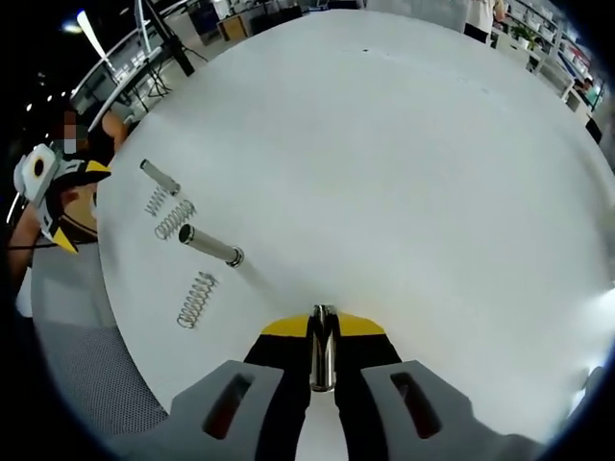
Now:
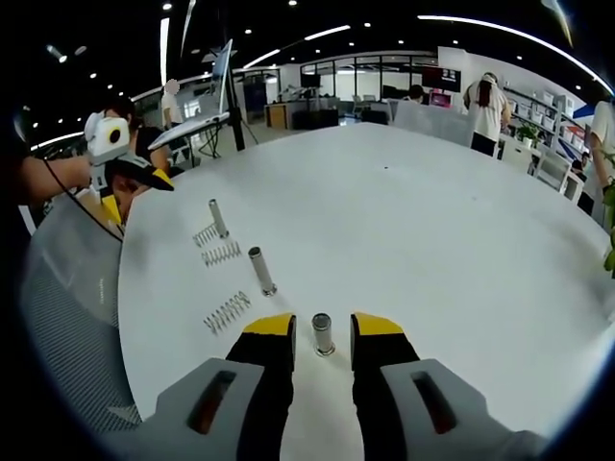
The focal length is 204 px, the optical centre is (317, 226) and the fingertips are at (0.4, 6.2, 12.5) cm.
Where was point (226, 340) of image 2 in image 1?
[206, 337]
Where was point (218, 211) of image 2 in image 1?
[157, 170]
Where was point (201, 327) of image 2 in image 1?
[179, 325]
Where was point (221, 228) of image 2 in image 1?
[169, 184]
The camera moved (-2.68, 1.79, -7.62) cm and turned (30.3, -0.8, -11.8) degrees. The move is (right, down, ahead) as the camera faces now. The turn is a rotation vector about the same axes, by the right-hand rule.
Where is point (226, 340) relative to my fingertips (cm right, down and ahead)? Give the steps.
In image 1: (206, 337)
Lens distortion: large, but it mostly cancels out here
Without the rotation = (206, 337) rotated by (-30.3, 0.8, 11.8) degrees = (96, 504)
Shift in y = 504 − 340 = 164 px
Pixels from centre = 504 − 226 = 278 px
Depth = (focal length × move down − pixels from centre × move ahead) / shift = (204 × 1.79 − 278 × (-7.62)) / 164 = (365.16 − (-2118.36)) / 164 = 2483.52 / 164 = 15.1 cm
Right of the camera ≈ -8.3 cm
Down from the camera ≈ 10.4 cm
Offset = (right, down, depth) − fingertips = (-8.3, 10.4, 15.1) − (0.4, 6.2, 12.5) = (-8.7, 4.2, 2.6) cm
If I closed now, would that point be between the fingertips? no
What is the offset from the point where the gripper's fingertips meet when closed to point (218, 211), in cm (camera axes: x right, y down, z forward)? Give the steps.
In image 1: (157, 170)
Lens distortion: too large to triangulate
Estimated depth ≈ 25.2 cm
Right of the camera ≈ -13.3 cm
Down from the camera ≈ -2.0 cm
Offset = (right, down, depth) − fingertips = (-13.3, -2.0, 25.2) − (0.4, 6.2, 12.5) = (-13.7, -8.2, 12.7) cm
If I closed now, would that point be between the fingertips? no
